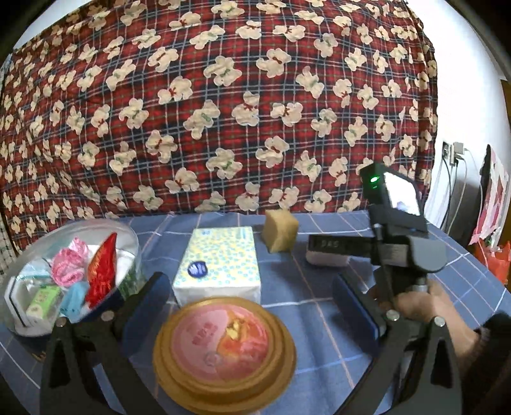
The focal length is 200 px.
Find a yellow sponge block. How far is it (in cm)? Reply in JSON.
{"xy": [280, 235], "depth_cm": 31.4}
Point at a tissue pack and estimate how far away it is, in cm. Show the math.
Position in the image: (220, 263)
Opposite edges: (178, 267), (258, 264)
Size in pixels = √((258 − 178)² + (267 − 264)²) = 80 px
Actual size ≈ 9.2 cm
Distance = focal length × actual size / size in pixels = 200 × 9.2 / 80 = 23.0 cm
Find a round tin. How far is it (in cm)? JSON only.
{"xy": [129, 243], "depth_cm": 25.5}
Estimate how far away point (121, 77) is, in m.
0.28
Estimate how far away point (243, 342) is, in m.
0.13
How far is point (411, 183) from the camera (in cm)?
17.3
